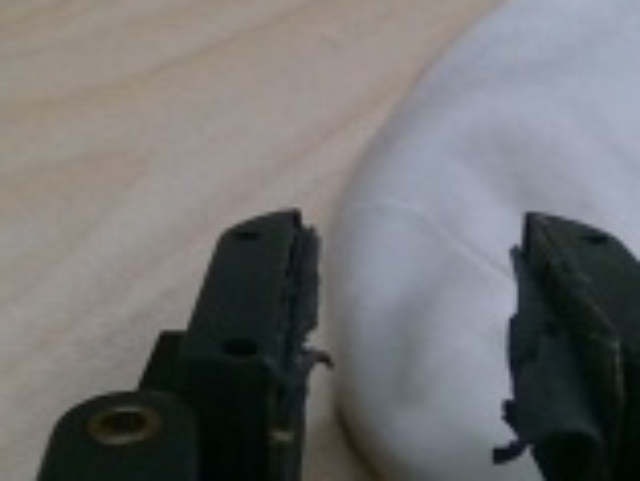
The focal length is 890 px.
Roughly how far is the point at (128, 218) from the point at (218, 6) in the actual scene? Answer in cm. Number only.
4

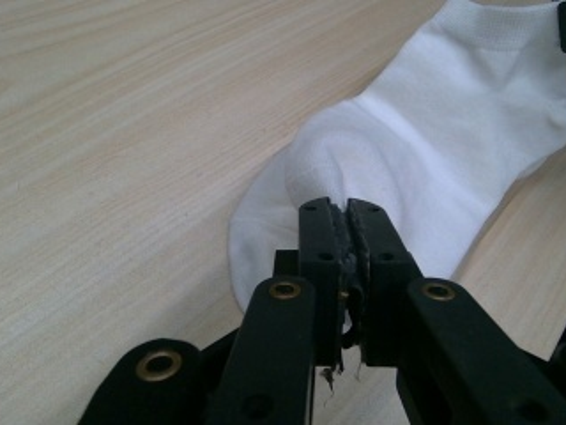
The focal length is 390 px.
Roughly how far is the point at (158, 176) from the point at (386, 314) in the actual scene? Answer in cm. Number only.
12

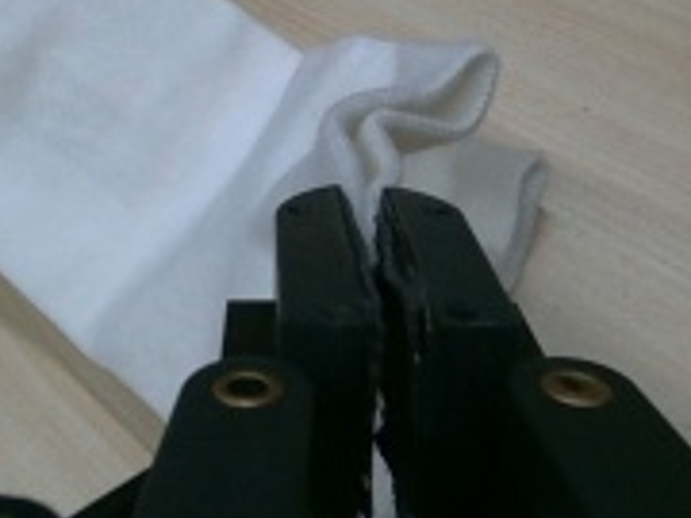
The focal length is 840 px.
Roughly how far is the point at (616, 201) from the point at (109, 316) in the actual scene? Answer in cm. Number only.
11

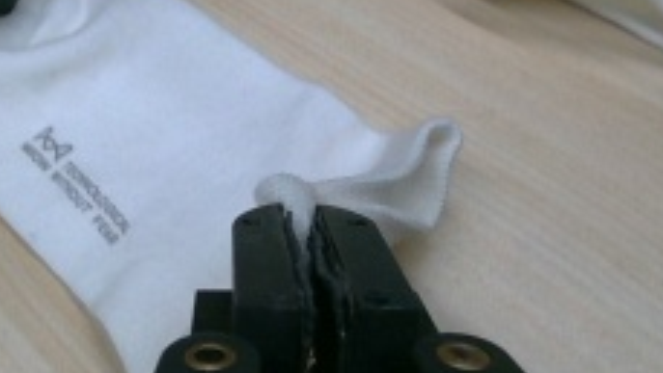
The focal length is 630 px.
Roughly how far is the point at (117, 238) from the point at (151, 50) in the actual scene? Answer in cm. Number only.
6

